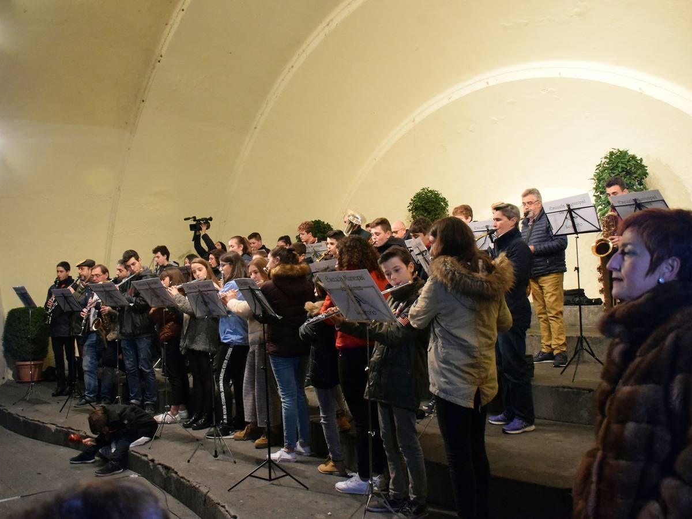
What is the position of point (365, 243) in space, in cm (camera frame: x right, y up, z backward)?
(14, 11, -452)

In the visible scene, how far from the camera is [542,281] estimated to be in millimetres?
6338

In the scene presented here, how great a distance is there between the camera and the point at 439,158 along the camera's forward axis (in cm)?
1164

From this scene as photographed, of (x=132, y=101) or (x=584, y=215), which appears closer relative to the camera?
(x=584, y=215)

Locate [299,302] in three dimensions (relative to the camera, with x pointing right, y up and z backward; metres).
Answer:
(-0.40, -0.36, -5.31)

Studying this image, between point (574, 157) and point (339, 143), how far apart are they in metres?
4.87

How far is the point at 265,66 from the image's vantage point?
1185 centimetres

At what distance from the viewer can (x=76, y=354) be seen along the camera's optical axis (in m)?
12.2

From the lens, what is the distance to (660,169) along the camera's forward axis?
884 centimetres

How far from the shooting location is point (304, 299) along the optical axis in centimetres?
534

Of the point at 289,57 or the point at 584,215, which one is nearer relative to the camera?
the point at 584,215

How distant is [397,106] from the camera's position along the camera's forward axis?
12058 mm

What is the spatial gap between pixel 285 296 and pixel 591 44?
264 inches

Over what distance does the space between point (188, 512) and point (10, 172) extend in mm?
8402

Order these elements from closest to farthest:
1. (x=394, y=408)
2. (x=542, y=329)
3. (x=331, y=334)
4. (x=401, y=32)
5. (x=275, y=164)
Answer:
1. (x=394, y=408)
2. (x=331, y=334)
3. (x=542, y=329)
4. (x=401, y=32)
5. (x=275, y=164)

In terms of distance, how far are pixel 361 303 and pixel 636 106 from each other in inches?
282

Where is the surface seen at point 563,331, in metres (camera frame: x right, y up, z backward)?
(2.19, -0.72, -6.33)

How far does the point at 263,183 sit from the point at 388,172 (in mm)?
2633

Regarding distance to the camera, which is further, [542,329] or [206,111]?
[206,111]

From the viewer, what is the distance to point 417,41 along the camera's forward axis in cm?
1084

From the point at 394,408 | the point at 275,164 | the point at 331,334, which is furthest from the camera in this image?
the point at 275,164

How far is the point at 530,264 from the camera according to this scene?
5.02 metres

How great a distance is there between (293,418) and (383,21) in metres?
7.80
